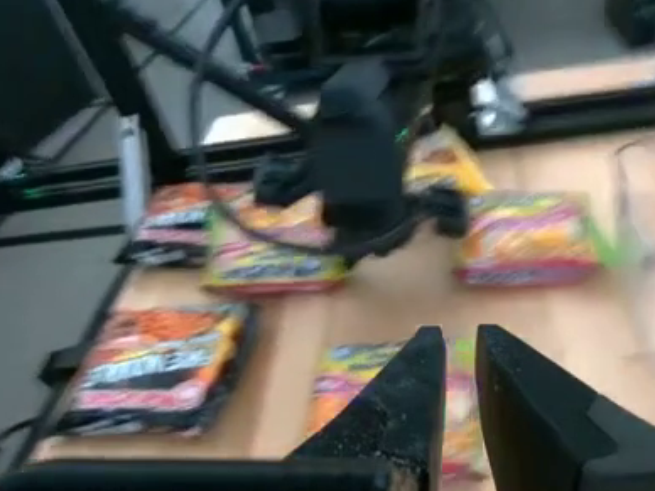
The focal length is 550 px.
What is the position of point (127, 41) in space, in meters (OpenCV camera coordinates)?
(-0.209, -0.216, 0.612)

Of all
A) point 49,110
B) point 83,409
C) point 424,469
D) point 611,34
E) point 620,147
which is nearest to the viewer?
point 424,469

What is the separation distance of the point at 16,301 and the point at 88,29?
173.0cm

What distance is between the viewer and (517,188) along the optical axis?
1.822 feet

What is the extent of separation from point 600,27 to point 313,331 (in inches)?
113.25

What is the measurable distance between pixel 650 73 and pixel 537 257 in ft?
1.293

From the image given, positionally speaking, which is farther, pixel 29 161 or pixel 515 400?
pixel 29 161

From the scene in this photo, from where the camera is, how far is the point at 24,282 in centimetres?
211.7

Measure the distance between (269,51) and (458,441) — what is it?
2.637 m

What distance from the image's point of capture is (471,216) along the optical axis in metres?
0.491

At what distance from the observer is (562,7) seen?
2.960 metres

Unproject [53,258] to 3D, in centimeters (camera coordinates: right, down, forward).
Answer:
(-101.9, 5.2, 220.1)

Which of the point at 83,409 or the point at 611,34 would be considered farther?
the point at 611,34

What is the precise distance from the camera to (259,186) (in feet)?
1.426

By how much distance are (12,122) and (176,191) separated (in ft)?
8.410

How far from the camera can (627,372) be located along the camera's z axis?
1.205 ft

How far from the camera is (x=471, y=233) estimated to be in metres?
0.473

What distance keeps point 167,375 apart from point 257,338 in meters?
0.081

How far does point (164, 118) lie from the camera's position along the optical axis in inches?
26.55

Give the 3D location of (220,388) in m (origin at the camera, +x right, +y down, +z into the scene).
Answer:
(-0.080, 0.110, 0.431)

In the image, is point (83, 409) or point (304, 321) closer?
point (83, 409)

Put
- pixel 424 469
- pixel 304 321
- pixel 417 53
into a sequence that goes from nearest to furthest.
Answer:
1. pixel 424 469
2. pixel 417 53
3. pixel 304 321

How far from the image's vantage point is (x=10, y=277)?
2168 millimetres
